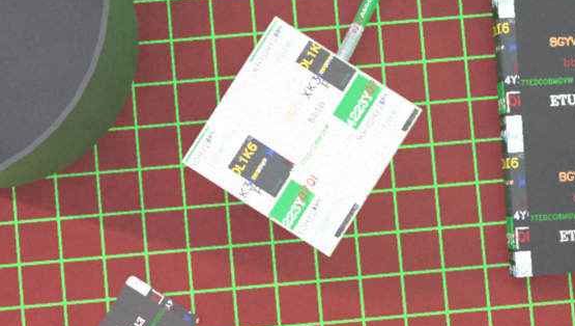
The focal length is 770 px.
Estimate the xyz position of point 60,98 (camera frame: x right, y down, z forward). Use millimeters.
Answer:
(-149, -42, 500)

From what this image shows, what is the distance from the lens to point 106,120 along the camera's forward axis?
18.87 inches

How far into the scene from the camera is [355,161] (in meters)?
0.31

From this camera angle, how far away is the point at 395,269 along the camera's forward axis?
507mm

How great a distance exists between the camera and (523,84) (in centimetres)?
50.5

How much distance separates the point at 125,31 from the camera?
45.0 centimetres

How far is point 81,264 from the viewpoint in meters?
0.50

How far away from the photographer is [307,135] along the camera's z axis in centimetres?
30.9

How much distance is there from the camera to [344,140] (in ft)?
1.01

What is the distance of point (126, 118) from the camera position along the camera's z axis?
1.658 feet

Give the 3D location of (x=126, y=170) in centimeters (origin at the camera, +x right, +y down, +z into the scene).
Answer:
(-10.6, 0.5, 50.4)
